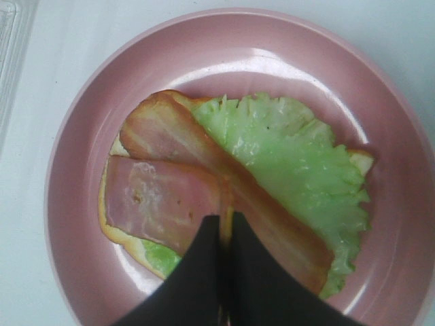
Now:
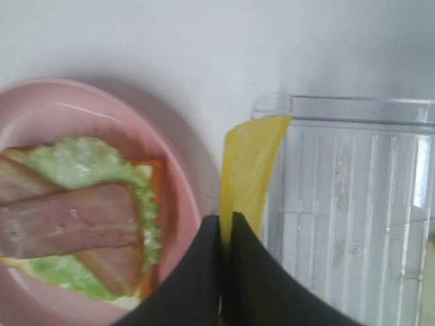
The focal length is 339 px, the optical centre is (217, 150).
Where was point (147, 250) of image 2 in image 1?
[332, 274]
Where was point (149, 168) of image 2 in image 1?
[367, 160]
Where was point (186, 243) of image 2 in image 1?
[371, 276]
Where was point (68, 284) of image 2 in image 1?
hidden
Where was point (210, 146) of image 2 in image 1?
out of view
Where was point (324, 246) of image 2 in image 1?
out of view
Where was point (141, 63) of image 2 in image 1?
[372, 24]
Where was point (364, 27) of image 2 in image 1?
out of view
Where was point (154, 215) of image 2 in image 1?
[362, 228]
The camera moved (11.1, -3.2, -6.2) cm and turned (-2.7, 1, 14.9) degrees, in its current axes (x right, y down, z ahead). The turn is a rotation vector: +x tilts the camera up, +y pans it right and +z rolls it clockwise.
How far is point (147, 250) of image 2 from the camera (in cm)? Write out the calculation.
Match in image 1: (332, 274)
Lens distortion: small
Without the rotation = (332, 274) rotated by (2.7, -1, -14.9) degrees = (349, 224)
Shift in x = 349 - 147 = 202 px
Pixels from centre = 349 - 217 = 132 px
Depth = (focal length · move right - pixels from centre · move ahead) / shift = (339 · 11.1 - 132 · (-6.2)) / 202 = (3762.9 - (-818.4)) / 202 = 4581.3 / 202 = 22.7 cm
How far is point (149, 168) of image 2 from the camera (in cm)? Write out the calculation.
Match in image 1: (367, 160)
Lens distortion: small
Without the rotation = (367, 160) rotated by (2.7, -1, -14.9) degrees = (356, 106)
Shift in x = 356 - 149 = 207 px
Pixels from centre = 356 - 217 = 139 px
Depth = (focal length · move right - pixels from centre · move ahead) / shift = (339 · 11.1 - 139 · (-6.2)) / 207 = (3762.9 - (-861.8)) / 207 = 4624.7 / 207 = 22.3 cm
